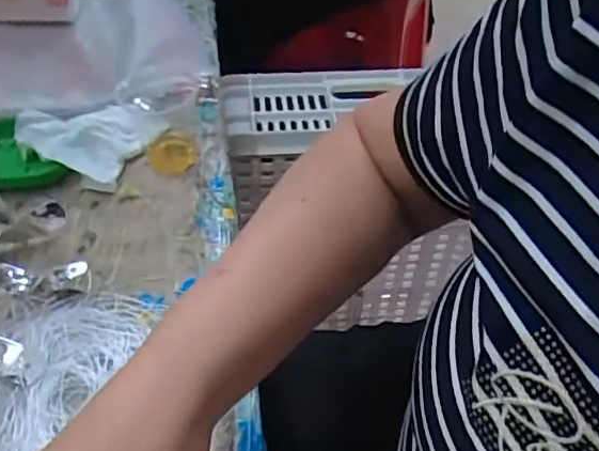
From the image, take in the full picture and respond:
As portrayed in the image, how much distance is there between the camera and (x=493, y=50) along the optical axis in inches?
10.62

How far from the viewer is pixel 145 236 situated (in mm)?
488

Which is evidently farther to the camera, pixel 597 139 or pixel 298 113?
pixel 298 113

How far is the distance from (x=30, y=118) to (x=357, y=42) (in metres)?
0.942

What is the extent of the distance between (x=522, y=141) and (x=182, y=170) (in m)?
0.373

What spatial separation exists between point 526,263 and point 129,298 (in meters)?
0.306

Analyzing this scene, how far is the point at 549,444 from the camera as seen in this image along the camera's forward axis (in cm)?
21.6

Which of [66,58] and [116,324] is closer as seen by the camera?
[116,324]

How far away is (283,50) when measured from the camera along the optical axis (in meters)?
1.134

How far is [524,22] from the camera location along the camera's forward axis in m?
0.250

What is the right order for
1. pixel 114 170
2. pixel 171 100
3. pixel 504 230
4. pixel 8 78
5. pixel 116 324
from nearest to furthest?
pixel 504 230, pixel 116 324, pixel 114 170, pixel 171 100, pixel 8 78

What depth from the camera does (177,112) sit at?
1.870 ft

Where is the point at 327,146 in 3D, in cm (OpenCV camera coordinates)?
(1.6, -4.5, 35.2)

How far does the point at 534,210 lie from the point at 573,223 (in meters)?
0.015

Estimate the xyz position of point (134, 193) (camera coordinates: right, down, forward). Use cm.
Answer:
(-14.1, -2.7, 51.8)

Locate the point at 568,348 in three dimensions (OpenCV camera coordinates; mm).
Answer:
(94, 43, 214)

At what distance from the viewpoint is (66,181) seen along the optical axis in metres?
0.518

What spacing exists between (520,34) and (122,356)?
1.035 ft

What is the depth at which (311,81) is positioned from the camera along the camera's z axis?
759mm

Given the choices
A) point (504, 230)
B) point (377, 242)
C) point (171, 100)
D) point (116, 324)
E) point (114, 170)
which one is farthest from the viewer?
point (171, 100)

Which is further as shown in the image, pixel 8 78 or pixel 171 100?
pixel 8 78

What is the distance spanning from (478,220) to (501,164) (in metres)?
0.025

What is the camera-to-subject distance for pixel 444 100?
0.294m
